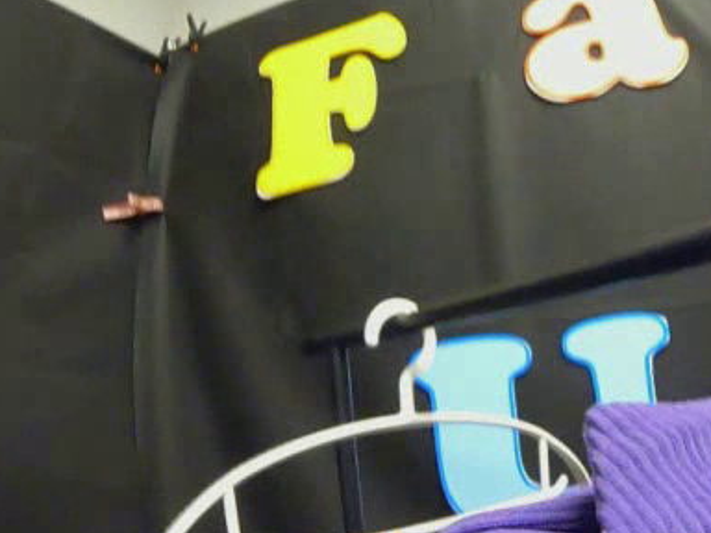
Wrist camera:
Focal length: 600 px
(1) Is pixel [226, 491] further back in the scene than pixel [400, 456]?
Solution: No.
(2) Looking at this photo, is pixel [545, 378] or pixel [332, 39] farther from where the picture was taken?
Solution: pixel [332, 39]
(3) Estimate depth: pixel [143, 69]. Measure in inches. Digits only.
Solution: 47.1
(4) Roughly how far is pixel [595, 84] from pixel [400, 456] in the actual scene? Measure in inches. Digits only.
Solution: 24.9
(5) What depth does the camera see pixel [667, 221] at? Measure in inches. Digits only.
Solution: 25.2
(6) So how far is pixel [226, 491] from pixel [545, 378]? Measure in inches. Digits only.
Solution: 18.1
(7) From the camera, how far is pixel [595, 84]? Measure in inches. Digits only.
Solution: 28.5
